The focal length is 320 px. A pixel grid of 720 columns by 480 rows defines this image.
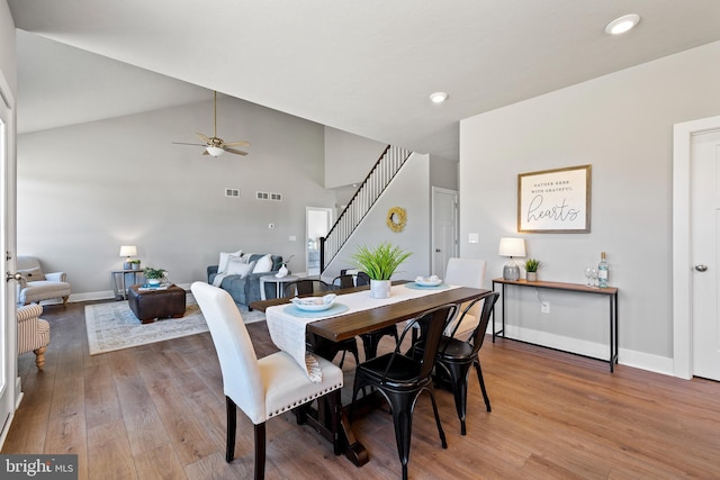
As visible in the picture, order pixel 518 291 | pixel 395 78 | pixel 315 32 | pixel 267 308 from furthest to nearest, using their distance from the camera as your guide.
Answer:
pixel 518 291 → pixel 395 78 → pixel 315 32 → pixel 267 308

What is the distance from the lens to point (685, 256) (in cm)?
270

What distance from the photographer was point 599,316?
3.17 meters

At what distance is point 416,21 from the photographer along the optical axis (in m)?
2.28

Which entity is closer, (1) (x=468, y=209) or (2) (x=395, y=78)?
(2) (x=395, y=78)

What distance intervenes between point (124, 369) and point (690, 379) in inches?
196

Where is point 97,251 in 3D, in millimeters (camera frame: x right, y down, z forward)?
(-5049, 216, 6191)

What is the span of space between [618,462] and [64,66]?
6.45 m

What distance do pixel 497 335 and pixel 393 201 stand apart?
3248 mm

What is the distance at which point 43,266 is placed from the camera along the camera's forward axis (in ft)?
18.7

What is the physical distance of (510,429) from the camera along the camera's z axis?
6.65 feet

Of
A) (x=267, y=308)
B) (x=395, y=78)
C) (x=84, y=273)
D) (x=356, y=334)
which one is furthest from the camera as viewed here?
(x=84, y=273)

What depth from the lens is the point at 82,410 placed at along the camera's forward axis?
7.55ft

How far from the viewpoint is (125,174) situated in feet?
21.2

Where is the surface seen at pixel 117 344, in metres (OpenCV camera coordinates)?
(-2.77, 1.20, 3.68)

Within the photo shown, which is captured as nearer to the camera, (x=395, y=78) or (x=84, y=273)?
(x=395, y=78)

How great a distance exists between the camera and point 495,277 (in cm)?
391

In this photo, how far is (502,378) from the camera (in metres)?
2.75

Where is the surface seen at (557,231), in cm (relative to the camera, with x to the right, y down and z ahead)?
(208, -9, 339)

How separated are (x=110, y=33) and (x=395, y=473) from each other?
3.57 meters

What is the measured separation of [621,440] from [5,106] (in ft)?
14.4

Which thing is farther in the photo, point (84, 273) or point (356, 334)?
point (84, 273)

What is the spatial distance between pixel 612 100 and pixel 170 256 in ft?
25.5
